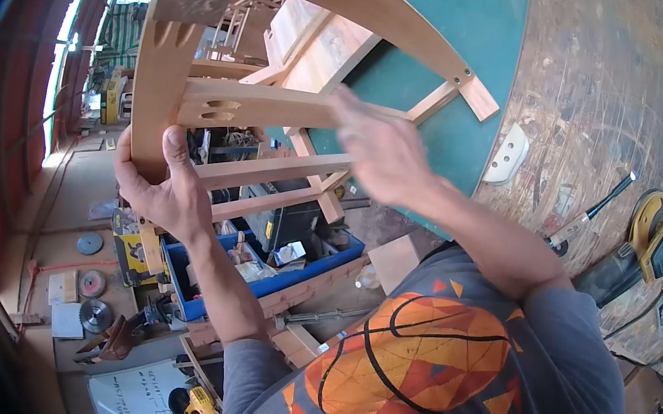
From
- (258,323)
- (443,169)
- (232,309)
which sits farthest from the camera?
(443,169)

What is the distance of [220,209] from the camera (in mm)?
450

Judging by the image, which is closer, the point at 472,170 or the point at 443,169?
the point at 472,170

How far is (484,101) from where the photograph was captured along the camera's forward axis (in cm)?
32.0

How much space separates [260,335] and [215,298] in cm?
10.5

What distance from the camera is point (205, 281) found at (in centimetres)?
27.6

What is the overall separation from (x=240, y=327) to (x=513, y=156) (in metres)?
0.512

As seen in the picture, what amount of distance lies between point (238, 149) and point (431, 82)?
2214mm

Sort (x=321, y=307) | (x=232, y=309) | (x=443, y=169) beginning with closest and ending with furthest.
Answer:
(x=232, y=309), (x=443, y=169), (x=321, y=307)

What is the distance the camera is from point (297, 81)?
560 mm

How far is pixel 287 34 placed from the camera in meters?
0.624

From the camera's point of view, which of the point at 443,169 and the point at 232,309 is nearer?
the point at 232,309

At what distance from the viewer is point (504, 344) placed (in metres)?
0.160

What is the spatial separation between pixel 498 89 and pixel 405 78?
0.610 feet

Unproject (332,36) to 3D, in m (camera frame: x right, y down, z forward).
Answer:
(-0.003, -0.367, 0.460)

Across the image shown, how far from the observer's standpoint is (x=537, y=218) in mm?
336

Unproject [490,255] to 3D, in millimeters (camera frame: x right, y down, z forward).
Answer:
(181, 59, 247)

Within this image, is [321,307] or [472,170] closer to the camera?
[472,170]

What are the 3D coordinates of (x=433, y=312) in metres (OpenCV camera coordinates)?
(0.137, 0.147, 0.307)

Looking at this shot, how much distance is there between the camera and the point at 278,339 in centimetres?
116.3

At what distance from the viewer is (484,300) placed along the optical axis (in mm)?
285

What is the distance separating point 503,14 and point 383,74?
283 mm

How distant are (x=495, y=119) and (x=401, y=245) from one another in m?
1.010
